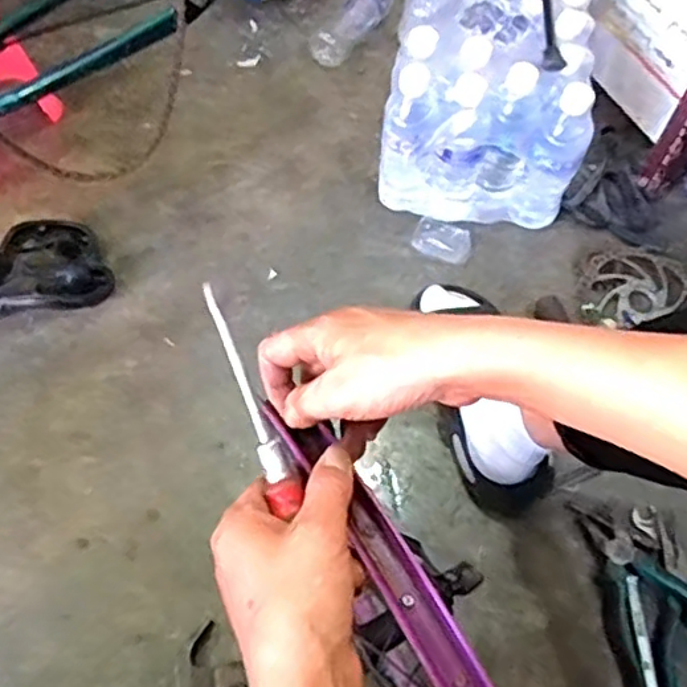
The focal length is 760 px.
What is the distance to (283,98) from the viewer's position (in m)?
1.121

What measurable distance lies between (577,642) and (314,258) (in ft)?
1.757

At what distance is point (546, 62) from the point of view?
33.56 inches

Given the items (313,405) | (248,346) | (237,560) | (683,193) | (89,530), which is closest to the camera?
(237,560)

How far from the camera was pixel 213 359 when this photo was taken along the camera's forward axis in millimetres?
914

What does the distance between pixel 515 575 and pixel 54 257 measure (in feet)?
2.152

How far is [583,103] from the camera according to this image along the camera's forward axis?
2.789 feet

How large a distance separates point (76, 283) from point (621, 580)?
2.286 ft

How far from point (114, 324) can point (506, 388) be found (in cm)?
65.5

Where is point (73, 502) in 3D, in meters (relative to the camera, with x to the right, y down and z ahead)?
(-0.299, 0.175, 0.831)

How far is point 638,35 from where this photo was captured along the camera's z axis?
3.313 ft

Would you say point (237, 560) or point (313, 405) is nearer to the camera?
point (237, 560)

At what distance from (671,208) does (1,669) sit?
98.1 cm

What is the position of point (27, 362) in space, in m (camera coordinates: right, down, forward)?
(-0.383, 0.022, 0.901)

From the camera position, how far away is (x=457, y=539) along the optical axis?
834mm

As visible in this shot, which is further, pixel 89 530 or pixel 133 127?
pixel 133 127

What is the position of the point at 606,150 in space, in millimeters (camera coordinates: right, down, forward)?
(378, -278, 1093)

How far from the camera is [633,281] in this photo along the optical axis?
38.17 inches

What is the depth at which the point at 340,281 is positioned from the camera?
3.210ft

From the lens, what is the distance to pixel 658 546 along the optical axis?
31.91 inches

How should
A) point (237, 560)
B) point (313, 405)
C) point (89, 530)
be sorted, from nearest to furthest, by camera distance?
point (237, 560), point (313, 405), point (89, 530)

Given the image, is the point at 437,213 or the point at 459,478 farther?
the point at 437,213

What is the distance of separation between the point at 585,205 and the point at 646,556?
18.21 inches
